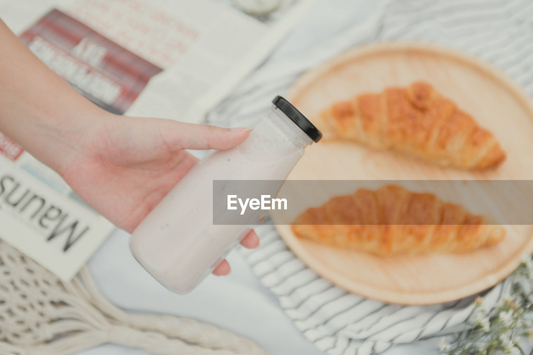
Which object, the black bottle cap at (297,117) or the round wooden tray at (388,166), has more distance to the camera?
The round wooden tray.
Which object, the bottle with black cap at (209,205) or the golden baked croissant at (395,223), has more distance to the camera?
The golden baked croissant.
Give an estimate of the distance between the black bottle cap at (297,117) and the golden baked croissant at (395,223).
6.5 inches.
